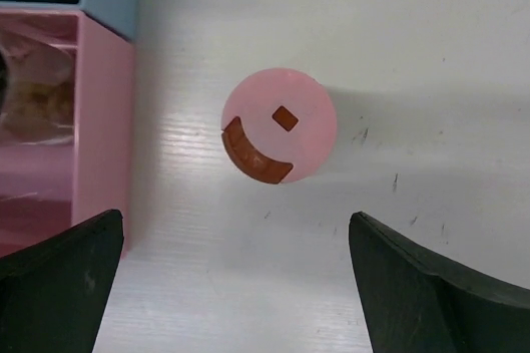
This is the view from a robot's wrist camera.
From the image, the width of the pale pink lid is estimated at 4.5 cm.
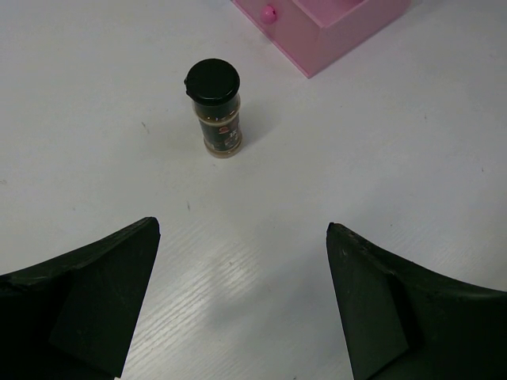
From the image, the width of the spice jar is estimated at 3.6 cm.
